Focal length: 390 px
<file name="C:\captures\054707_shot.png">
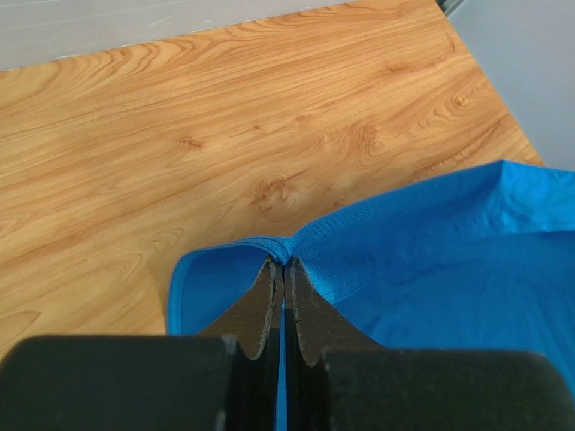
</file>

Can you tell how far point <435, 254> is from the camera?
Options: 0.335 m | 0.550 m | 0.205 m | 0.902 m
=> 0.335 m
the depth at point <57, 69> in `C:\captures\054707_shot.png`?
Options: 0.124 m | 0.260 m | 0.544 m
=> 0.260 m
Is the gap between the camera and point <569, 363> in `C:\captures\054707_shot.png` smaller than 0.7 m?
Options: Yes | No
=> Yes
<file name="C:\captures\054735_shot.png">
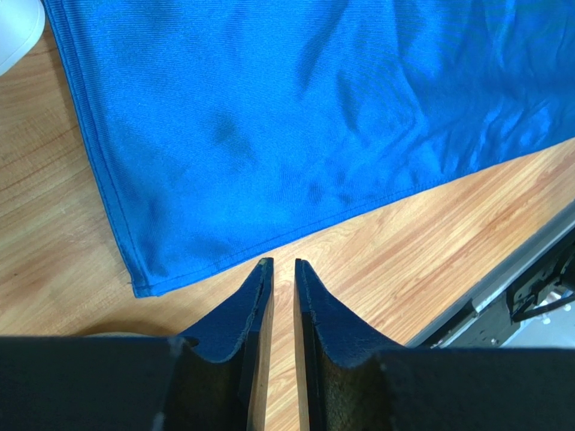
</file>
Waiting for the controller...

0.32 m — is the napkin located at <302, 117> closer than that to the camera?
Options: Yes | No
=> Yes
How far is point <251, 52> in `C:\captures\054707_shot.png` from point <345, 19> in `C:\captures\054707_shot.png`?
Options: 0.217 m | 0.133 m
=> 0.133 m
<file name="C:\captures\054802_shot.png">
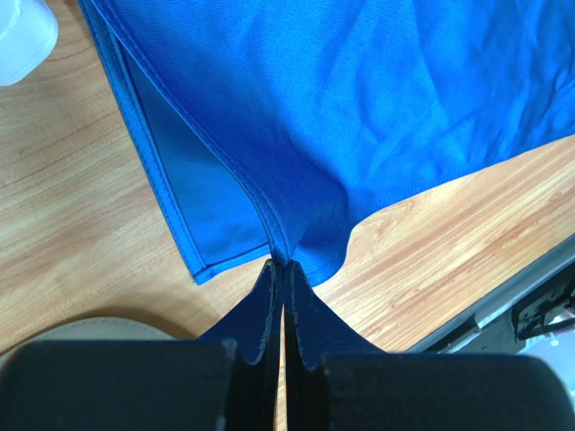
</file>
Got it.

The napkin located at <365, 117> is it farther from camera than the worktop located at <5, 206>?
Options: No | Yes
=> Yes
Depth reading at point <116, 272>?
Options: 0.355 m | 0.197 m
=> 0.197 m
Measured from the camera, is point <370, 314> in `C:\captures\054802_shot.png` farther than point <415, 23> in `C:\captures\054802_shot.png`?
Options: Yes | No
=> Yes
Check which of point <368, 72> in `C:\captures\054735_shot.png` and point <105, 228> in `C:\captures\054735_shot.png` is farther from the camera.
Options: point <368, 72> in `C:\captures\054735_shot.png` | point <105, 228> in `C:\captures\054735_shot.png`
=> point <368, 72> in `C:\captures\054735_shot.png`
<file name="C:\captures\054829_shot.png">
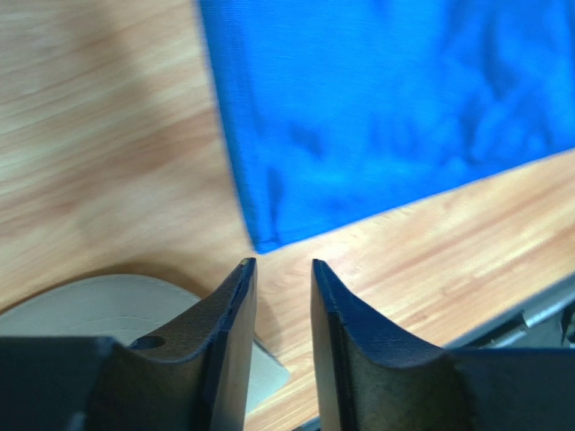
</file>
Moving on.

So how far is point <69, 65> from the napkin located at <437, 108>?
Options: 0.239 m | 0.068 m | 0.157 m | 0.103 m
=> 0.157 m
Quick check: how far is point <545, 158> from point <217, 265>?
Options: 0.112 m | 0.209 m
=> 0.209 m
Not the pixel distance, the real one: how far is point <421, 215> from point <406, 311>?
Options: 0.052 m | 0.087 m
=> 0.087 m
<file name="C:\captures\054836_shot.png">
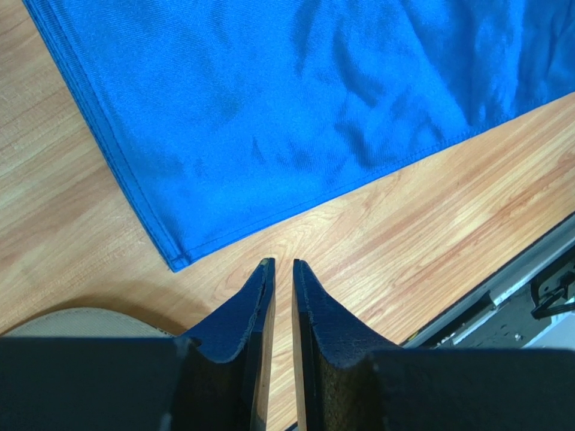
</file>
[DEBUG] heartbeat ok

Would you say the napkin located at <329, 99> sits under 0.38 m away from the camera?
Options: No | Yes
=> Yes
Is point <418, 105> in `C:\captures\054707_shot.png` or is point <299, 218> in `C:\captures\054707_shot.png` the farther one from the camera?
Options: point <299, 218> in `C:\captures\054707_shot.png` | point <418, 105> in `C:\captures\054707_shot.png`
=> point <418, 105> in `C:\captures\054707_shot.png`
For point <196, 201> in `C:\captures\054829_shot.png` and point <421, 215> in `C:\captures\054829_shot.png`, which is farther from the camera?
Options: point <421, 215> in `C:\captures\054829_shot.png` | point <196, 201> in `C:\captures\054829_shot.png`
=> point <421, 215> in `C:\captures\054829_shot.png`
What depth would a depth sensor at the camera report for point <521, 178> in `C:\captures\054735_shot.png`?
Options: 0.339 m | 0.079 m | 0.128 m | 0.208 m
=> 0.339 m
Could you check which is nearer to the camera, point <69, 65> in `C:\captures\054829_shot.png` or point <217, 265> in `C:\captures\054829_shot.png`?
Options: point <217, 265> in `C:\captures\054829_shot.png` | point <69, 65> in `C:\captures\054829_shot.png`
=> point <69, 65> in `C:\captures\054829_shot.png`
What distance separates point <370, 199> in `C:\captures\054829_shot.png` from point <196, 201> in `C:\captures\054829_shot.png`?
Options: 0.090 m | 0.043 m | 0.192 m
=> 0.090 m
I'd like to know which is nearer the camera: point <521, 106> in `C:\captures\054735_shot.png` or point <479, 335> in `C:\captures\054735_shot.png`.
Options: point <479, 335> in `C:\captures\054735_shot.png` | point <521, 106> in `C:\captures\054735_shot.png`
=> point <521, 106> in `C:\captures\054735_shot.png`
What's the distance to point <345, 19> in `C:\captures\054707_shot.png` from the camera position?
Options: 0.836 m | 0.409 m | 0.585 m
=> 0.409 m
